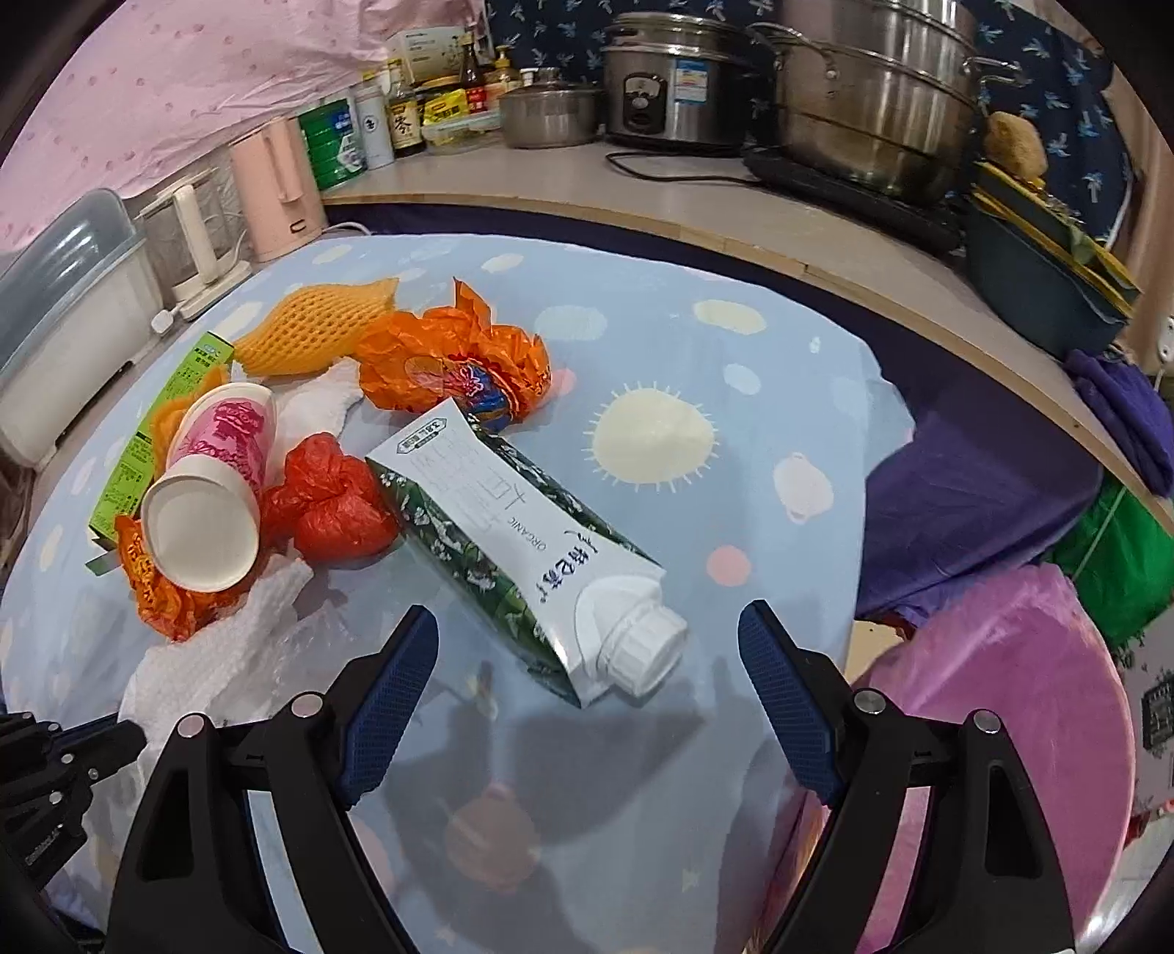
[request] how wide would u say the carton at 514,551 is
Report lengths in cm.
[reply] Approximately 4.7 cm
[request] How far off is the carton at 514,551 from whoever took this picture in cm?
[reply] Approximately 13.9 cm
